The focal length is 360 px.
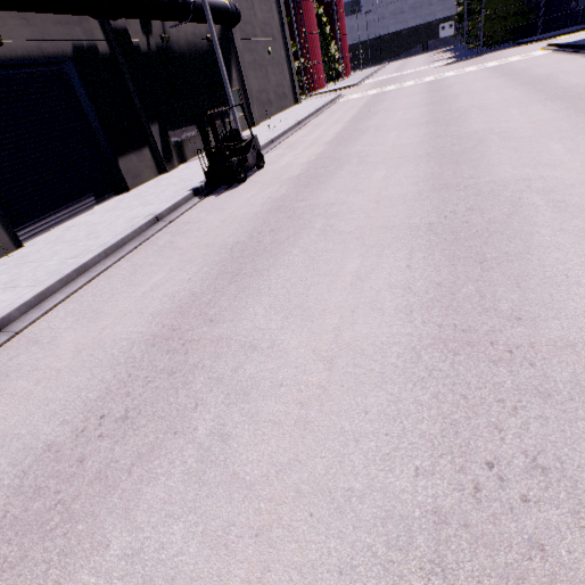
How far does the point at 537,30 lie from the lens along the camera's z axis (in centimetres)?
3934

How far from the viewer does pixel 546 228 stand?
17.6 feet

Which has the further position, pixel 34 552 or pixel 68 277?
pixel 68 277

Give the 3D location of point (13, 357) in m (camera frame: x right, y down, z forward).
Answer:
(-4.34, 1.02, 5.48)

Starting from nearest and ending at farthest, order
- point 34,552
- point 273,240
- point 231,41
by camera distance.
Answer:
point 34,552
point 273,240
point 231,41

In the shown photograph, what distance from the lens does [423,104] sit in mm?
18396

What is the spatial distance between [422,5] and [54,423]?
10401 cm

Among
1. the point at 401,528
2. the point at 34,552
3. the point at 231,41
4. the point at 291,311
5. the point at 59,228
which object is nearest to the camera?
the point at 401,528

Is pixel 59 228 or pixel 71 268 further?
pixel 59 228

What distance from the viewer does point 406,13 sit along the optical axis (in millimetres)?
83354

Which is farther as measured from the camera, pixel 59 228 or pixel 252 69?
pixel 252 69

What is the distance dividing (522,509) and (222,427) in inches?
95.5

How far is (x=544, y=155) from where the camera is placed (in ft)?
26.5

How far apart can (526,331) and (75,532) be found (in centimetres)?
444

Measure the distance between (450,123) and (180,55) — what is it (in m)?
13.2

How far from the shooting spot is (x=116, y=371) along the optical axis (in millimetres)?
4578

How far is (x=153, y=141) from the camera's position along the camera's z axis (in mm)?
15778

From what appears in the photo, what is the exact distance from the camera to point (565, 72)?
16.9 metres

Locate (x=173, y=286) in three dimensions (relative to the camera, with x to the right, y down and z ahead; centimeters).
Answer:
(-214, -10, 647)

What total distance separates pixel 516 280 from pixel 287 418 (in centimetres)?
322

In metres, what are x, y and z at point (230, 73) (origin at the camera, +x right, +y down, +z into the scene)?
(-3.81, -13.20, 22.73)

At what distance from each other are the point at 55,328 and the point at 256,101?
24.4 meters

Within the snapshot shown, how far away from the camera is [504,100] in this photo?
14422 millimetres
